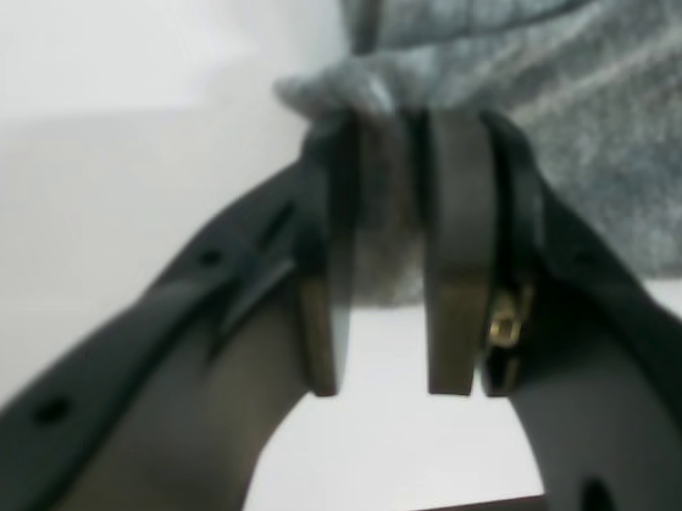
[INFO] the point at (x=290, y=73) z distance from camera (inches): 4.9
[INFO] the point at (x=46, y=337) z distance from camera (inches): 6.6
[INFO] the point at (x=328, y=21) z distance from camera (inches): 4.6
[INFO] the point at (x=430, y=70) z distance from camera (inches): 4.2
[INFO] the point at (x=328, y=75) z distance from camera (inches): 4.7
